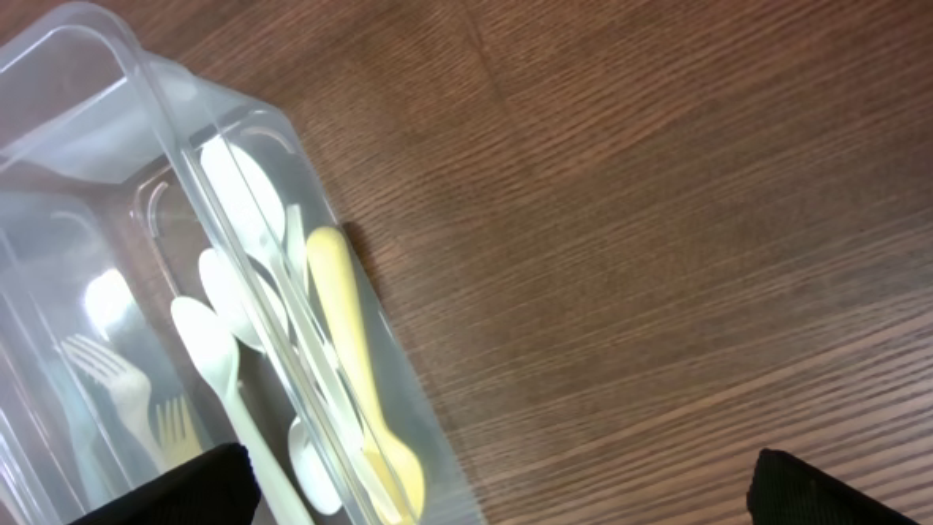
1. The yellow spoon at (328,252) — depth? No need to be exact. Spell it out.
Two hundred forty-eight millimetres.
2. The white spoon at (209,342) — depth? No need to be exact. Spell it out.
Two hundred sixty-eight millimetres.
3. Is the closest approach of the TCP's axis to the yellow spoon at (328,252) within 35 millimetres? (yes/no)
No.
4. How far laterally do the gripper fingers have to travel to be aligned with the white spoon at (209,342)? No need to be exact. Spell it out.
One hundred fifty-four millimetres to the left.
